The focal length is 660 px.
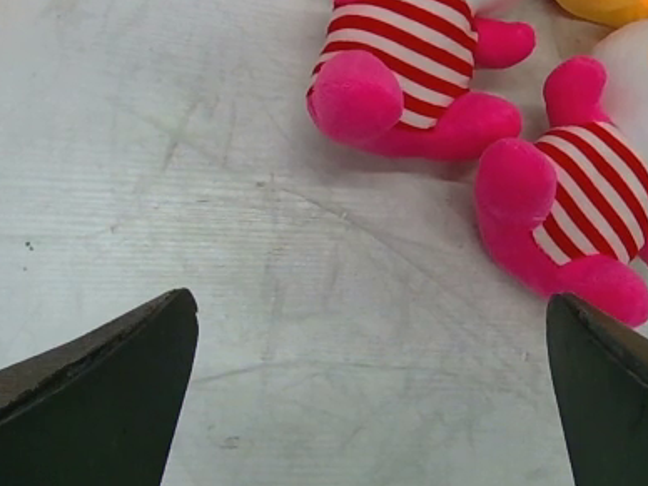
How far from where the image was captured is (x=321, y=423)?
339mm

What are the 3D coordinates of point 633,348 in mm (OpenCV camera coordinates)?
(50, 17, 101)

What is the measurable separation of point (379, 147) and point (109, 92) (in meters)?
0.141

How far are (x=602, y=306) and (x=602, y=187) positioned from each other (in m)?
0.057

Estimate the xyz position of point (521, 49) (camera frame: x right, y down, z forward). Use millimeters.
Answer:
(103, -101, 330)

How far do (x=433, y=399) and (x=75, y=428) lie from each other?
27.2 cm

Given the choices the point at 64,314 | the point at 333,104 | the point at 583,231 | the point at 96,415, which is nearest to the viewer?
the point at 96,415

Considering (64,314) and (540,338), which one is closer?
(64,314)

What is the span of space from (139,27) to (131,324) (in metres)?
0.267

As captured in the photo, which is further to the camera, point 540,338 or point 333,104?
point 540,338

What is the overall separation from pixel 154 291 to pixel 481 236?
169mm

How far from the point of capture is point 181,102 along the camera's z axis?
0.348 m

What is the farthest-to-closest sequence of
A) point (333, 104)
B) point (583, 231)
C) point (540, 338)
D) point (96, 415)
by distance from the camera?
point (540, 338) > point (583, 231) > point (333, 104) > point (96, 415)

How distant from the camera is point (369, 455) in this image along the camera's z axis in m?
0.341

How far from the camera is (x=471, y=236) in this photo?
36.0cm

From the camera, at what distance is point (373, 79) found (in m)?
0.275

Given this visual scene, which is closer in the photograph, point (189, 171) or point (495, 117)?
point (495, 117)

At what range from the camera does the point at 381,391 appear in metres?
0.345

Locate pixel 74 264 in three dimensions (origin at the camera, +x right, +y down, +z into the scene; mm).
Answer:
(-120, 10, 332)

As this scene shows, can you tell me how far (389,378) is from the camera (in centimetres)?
34.6

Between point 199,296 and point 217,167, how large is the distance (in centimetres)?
6.6

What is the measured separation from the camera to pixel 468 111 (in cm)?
31.1

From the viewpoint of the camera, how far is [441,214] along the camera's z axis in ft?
1.179
